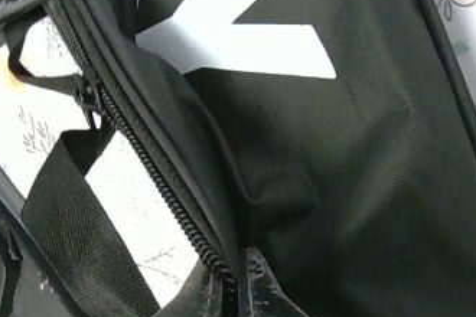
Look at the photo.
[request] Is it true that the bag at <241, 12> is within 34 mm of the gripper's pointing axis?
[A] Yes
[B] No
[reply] A
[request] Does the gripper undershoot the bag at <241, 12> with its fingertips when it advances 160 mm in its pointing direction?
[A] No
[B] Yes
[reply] A
